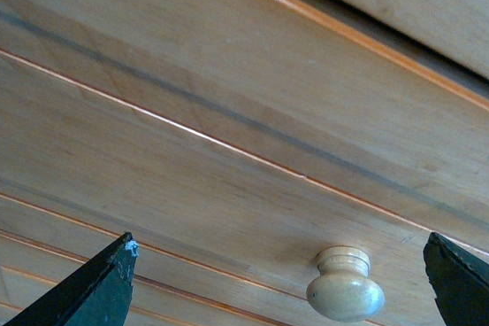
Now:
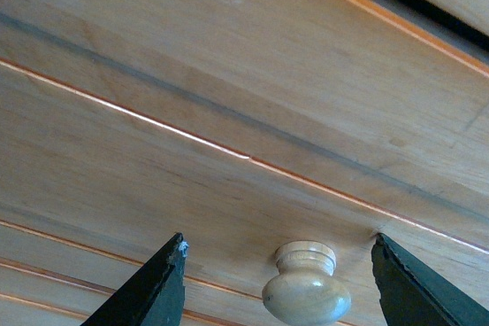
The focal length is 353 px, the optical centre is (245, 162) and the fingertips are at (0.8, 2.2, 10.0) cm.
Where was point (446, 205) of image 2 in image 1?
[470, 220]
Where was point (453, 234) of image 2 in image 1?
[475, 244]
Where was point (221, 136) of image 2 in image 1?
[283, 159]
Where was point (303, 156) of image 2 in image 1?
[350, 176]
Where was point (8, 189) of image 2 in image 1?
[93, 195]
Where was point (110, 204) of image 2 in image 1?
[179, 210]
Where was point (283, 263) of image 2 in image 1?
[324, 265]
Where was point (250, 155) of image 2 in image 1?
[305, 174]
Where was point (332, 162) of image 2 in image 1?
[374, 182]
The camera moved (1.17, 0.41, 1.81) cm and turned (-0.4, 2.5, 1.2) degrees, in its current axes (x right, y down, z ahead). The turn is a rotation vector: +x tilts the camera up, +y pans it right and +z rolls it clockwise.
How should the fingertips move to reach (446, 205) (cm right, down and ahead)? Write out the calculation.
Match in image 1: (470, 220)
Lens distortion: small
Corrected for the turn = (470, 220) rotated by (0.4, -2.5, -1.2) degrees = (450, 212)
Shift in y = 212 - 205 = 7 px, too small to triangulate
Estimated depth ~ 8.9 cm
Right of the camera = (x - centre x) * depth / focal length = (446 - 245) * 8.9 / 353 = 5.1 cm
Down from the camera = (y - centre y) * depth / focal length = (205 - 162) * 8.9 / 353 = 1.1 cm
From the fingertips = (right, down, depth) - fingertips = (5.1, 1.1, 8.9) - (0.8, 2.2, 10.0) = (4.3, -1.1, -1.1) cm
Between the fingers? maybe
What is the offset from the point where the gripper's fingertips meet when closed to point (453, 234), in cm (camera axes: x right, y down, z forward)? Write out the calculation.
Match in image 1: (475, 244)
Lens distortion: small
Corrected for the turn = (475, 244) rotated by (0.4, -2.5, -1.2) degrees = (455, 235)
Shift in x = 455 - 453 = 2 px, too small to triangulate
Estimated depth ~ 9.7 cm
Right of the camera = (x - centre x) * depth / focal length = (453 - 245) * 9.7 / 353 = 5.7 cm
Down from the camera = (y - centre y) * depth / focal length = (234 - 162) * 9.7 / 353 = 2.0 cm
From the fingertips = (right, down, depth) - fingertips = (5.7, 2.0, 9.7) - (0.8, 2.2, 10.0) = (4.9, -0.2, -0.3) cm
Between the fingers? maybe
